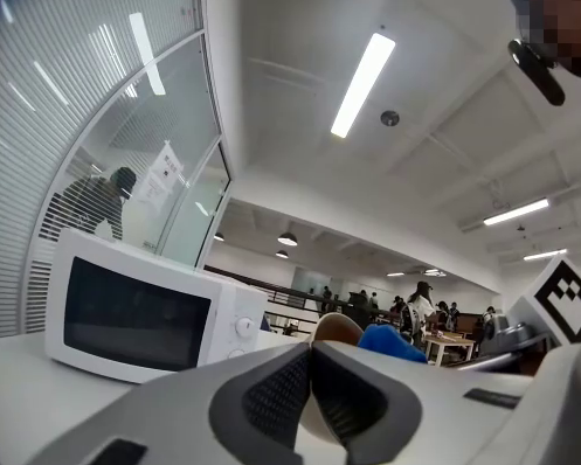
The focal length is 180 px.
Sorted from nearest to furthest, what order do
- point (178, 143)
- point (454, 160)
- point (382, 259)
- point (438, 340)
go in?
1. point (178, 143)
2. point (438, 340)
3. point (454, 160)
4. point (382, 259)

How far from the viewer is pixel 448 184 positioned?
2.475 metres

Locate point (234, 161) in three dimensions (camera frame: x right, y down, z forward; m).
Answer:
(-0.763, -0.966, 2.314)

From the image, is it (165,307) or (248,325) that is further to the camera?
(248,325)

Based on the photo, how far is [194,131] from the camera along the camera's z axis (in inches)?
51.96

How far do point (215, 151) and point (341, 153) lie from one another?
202.6cm

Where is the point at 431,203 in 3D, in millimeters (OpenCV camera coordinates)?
(2972, -685, 3100)

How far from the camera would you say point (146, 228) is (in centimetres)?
113.0

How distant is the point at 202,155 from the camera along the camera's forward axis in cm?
160.6

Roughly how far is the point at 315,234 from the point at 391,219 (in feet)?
6.274

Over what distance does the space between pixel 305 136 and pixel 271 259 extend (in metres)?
2.909

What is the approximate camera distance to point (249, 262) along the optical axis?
14.232 feet

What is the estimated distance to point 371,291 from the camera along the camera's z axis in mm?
4036

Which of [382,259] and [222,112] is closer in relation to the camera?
[222,112]

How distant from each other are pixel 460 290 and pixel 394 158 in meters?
3.947

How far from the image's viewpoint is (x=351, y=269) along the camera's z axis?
422.9 cm

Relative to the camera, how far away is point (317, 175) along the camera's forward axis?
2.952m
